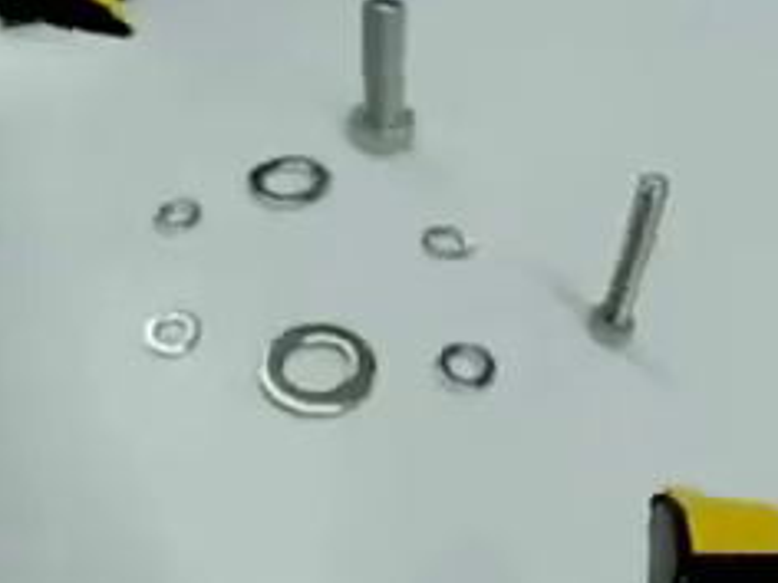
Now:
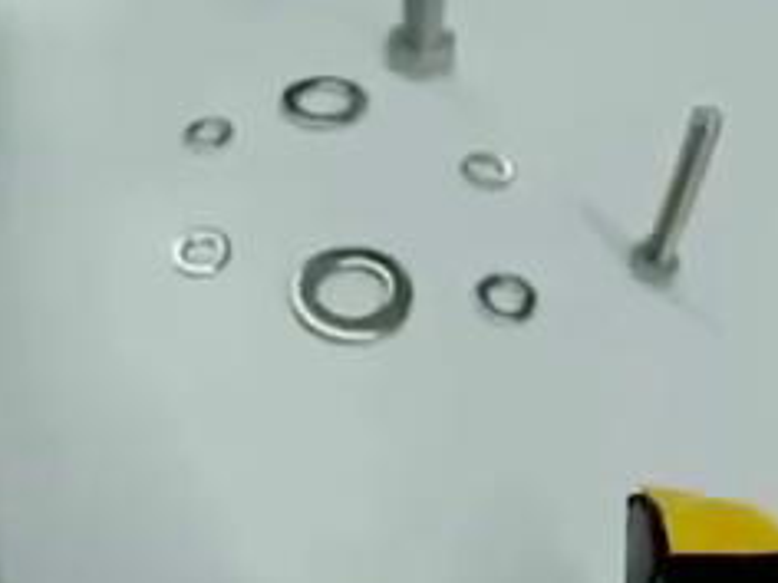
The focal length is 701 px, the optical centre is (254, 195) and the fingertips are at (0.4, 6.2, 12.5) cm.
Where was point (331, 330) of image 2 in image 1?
[297, 405]
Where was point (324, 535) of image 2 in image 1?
out of view
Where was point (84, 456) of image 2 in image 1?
[65, 530]
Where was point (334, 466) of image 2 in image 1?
[302, 535]
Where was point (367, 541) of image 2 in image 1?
out of view
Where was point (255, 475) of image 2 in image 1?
[226, 547]
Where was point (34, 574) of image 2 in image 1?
out of view
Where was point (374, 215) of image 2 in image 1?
[337, 291]
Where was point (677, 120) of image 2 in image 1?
[627, 186]
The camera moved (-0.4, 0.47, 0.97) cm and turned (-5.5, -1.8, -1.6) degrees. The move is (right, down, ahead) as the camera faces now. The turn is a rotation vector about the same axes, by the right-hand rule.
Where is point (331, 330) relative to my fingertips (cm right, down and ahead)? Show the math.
Match in image 1: (297, 405)
Lens distortion: small
With the camera's turn undone = (297, 405) rotated by (5.5, 1.8, 1.6) degrees = (313, 335)
Disparity in x = 313 − 331 = -18 px
Pixels from centre = 313 − 254 = 59 px
Depth = (focal length × move right − pixels from centre × move ahead) / disparity = (701 × (-0.4) − 59 × 0.97) / (-18) = (-280.4 − 57.23) / (-18) = -337.63 / (-18) = 18.8 cm
Right of the camera = (x − centre x) × depth / focal length = (331 − 254) × 18.8 / 701 = 2.1 cm
Down from the camera = (y − centre y) × depth / focal length = (330 − 195) × 18.8 / 701 = 3.6 cm
From the fingertips = (right, down, depth) − fingertips = (2.1, 3.6, 18.8) − (0.4, 6.2, 12.5) = (1.7, -2.6, 6.3) cm
Is that point where the fingertips would close? no
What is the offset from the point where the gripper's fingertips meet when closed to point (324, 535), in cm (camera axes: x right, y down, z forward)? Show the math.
Match in image 1: out of view, so can't triangulate
Estimated depth ≈ 14.9 cm
Right of the camera ≈ 1.6 cm
Down from the camera ≈ 7.9 cm
From the fingertips = (right, down, depth) − fingertips = (1.6, 7.9, 14.9) − (0.4, 6.2, 12.5) = (1.2, 1.7, 2.4) cm
Is that point where the fingertips would close? no
